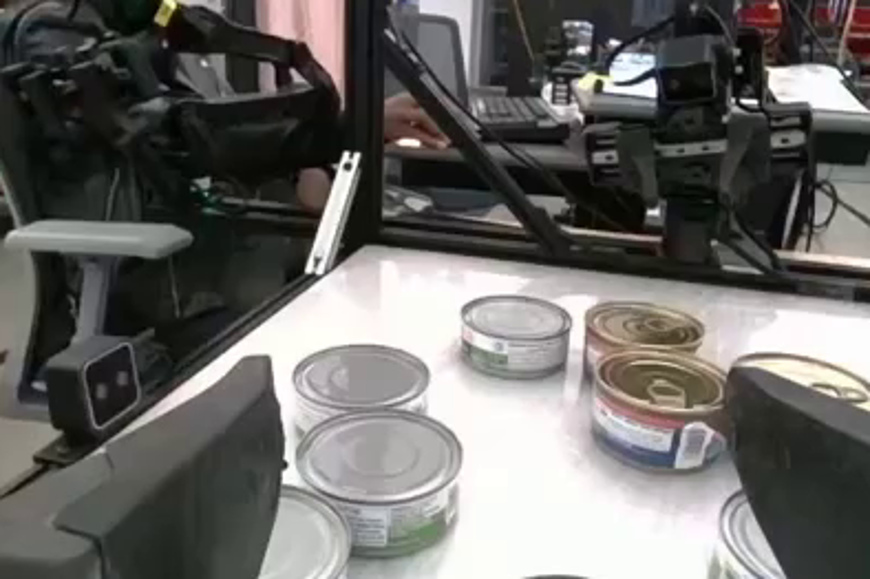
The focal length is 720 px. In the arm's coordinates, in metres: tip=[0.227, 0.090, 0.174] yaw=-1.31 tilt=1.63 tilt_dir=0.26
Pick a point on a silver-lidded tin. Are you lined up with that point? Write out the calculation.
Silver-lidded tin: pixel (380, 456)
Where the gripper would land if lowered straight down: below the picture
Offset right in the picture: about -0.039 m
Offset up in the picture: about 0.216 m
Picture right, in the arm's axes = (cos(yaw), sin(yaw)) = (cos(-1.31), sin(-1.31)) = (0.258, -0.966)
Picture up, in the arm's axes = (-sin(yaw), cos(yaw)) = (0.966, 0.258)
Move = offset right * picture right + offset up * picture up = -0.039 * (0.258, -0.966) + 0.216 * (0.966, 0.258) = (0.199, 0.093) m
New position = tip + move = (0.227, 0.090) + (0.199, 0.093) = (0.426, 0.183) m
Distance to move = sqrt(0.199^2 + 0.093^2) = 0.220 m
Lined up (within 0.02 m)? 0.220 >= 0.02, so no
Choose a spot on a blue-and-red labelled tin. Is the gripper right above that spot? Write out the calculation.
Blue-and-red labelled tin: pixel (661, 390)
Where the gripper would land if lowered straight down: below the picture
Offset right in the picture: about 0.121 m
Offset up in the picture: about 0.284 m
Picture right, in the arm's axes = (cos(yaw), sin(yaw)) = (cos(-1.31), sin(-1.31)) = (0.258, -0.966)
Picture up, in the arm's axes = (-sin(yaw), cos(yaw)) = (0.966, 0.258)
Move = offset right * picture right + offset up * picture up = 0.121 * (0.258, -0.966) + 0.284 * (0.966, 0.258) = (0.306, -0.044) m
New position = tip + move = (0.227, 0.090) + (0.306, -0.044) = (0.533, 0.046) m
Distance to move = sqrt(0.306^2 + (-0.044)^2) = 0.309 m
Lined up (within 0.02 m)? 0.309 >= 0.02, so no
